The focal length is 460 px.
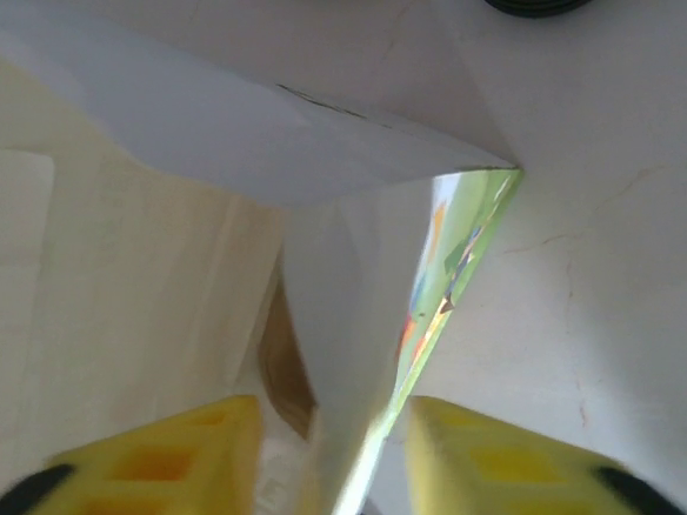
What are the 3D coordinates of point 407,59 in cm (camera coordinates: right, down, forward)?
(4.0, -12.5, 29.0)

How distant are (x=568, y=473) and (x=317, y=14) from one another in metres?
0.316

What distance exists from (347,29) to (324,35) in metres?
0.017

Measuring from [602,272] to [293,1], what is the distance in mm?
264

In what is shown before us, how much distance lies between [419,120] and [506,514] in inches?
10.43

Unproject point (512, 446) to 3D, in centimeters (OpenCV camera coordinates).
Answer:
(2.6, 2.9, 7.2)

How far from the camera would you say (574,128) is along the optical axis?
259 millimetres

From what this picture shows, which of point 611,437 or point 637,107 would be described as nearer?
point 637,107

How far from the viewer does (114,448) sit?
0.222 feet

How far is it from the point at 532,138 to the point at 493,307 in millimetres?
105

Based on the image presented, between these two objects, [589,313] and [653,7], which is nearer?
[653,7]

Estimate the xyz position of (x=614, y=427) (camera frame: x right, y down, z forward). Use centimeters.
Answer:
(16.2, 10.2, 27.9)

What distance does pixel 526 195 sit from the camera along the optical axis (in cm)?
27.6

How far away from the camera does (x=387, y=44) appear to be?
293mm

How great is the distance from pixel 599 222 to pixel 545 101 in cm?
7.5

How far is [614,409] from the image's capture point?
27.7 centimetres

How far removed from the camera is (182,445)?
0.237 feet

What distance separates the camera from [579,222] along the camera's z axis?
0.267 metres

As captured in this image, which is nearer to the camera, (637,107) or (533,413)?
(637,107)

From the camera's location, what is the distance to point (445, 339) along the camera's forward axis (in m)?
0.313

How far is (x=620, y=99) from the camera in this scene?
248mm
